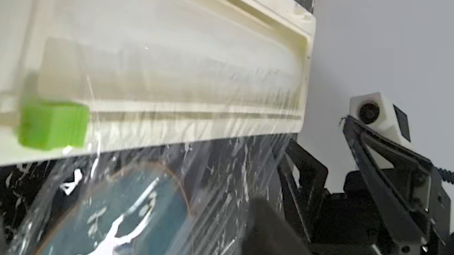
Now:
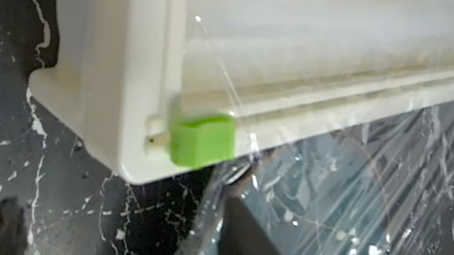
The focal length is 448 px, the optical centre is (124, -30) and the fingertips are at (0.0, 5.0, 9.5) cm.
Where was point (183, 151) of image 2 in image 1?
[34, 132]
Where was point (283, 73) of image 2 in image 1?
[130, 77]
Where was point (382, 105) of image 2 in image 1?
[204, 127]
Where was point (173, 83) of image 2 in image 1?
[33, 60]
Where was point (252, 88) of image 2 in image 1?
[104, 85]
